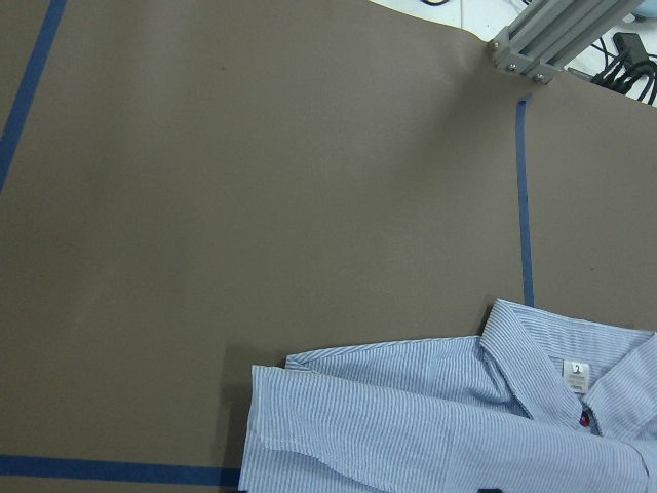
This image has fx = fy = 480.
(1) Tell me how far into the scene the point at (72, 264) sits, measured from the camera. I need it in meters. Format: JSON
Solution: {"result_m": 0.289}
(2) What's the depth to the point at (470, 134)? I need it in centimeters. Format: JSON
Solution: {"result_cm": 42.7}
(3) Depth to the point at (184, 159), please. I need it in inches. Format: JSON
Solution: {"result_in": 13.1}
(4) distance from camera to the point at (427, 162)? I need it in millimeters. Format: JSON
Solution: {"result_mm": 402}
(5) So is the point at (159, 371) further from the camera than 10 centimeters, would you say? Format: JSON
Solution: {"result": true}
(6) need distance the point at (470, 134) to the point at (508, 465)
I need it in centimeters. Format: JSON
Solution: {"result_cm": 27.2}
